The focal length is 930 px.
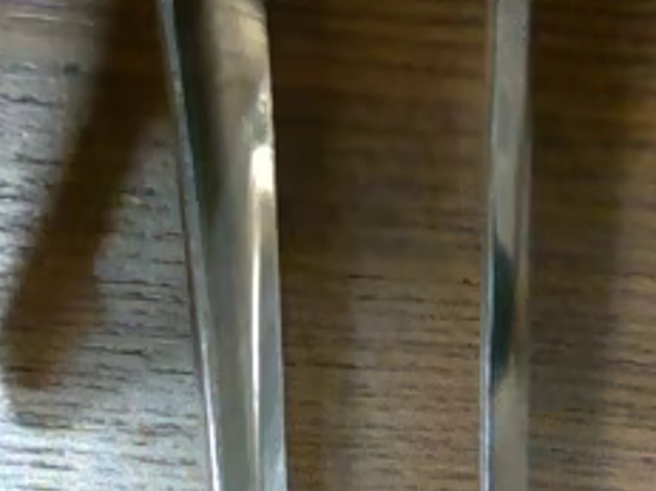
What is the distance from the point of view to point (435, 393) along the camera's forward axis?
0.10 m

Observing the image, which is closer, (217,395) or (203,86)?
(203,86)

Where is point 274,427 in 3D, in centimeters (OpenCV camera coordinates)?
(-0.6, 2.0, 10.5)

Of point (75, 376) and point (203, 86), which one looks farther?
point (75, 376)

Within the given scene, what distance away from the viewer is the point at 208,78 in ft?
0.27

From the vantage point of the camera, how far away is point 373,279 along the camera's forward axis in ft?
0.30

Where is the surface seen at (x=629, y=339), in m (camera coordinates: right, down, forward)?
(0.030, 0.009, 0.091)

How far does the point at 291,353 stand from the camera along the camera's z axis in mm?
99

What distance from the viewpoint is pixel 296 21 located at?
3.09 inches

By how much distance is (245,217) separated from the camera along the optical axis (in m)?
0.09

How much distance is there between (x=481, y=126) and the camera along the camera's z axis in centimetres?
8.1

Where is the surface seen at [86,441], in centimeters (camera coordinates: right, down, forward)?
(-2.7, 2.2, 11.1)

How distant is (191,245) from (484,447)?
38mm

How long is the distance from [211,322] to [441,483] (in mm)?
32

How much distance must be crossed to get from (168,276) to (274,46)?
0.092 feet

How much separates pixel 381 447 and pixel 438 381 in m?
0.01

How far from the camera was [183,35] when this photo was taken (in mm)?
81

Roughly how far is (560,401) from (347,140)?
36 mm

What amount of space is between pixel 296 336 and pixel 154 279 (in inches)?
0.61

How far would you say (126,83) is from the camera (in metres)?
0.09
